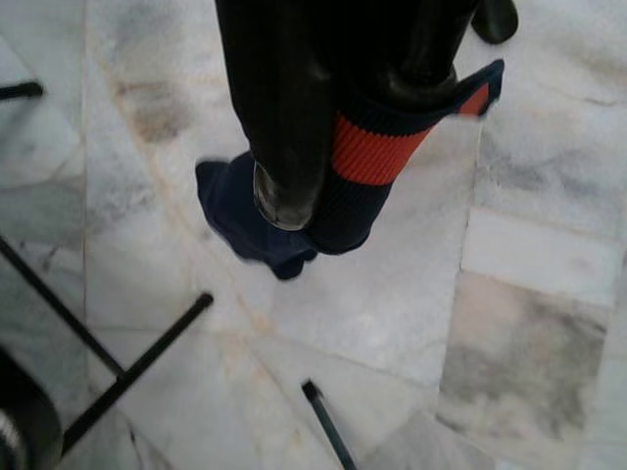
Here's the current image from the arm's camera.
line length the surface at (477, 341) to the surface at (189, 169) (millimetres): 574
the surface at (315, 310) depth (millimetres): 669
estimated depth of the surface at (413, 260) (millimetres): 667
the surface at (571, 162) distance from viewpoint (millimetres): 657
